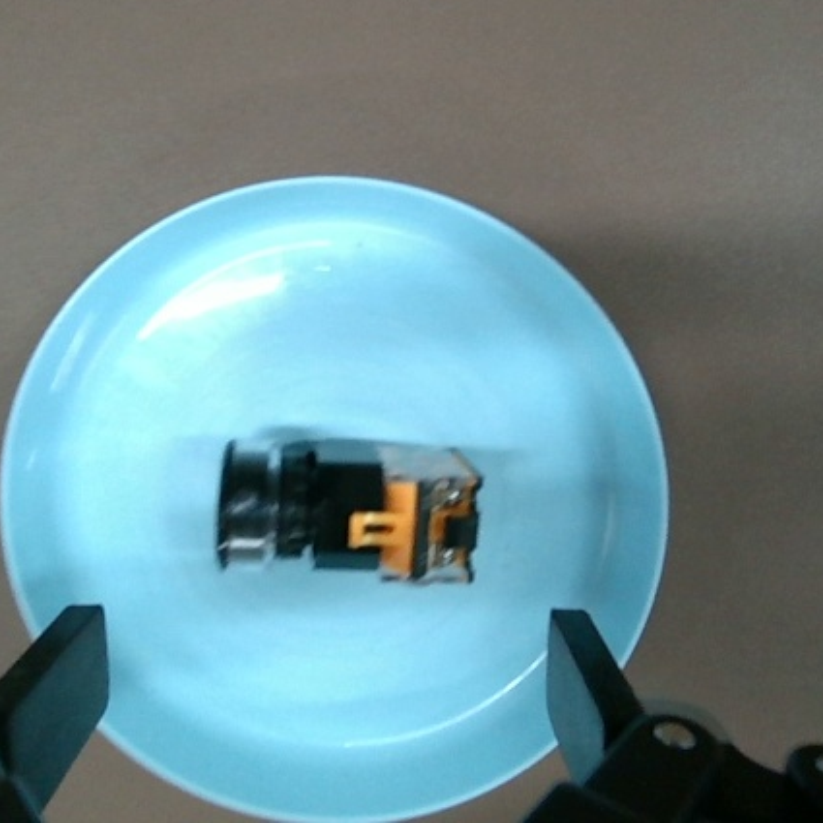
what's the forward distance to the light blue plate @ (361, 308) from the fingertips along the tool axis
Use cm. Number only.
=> 5.5
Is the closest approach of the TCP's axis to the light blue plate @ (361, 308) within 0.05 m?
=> no
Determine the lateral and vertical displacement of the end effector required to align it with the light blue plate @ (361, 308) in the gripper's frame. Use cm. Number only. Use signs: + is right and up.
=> [0.7, 7.4]
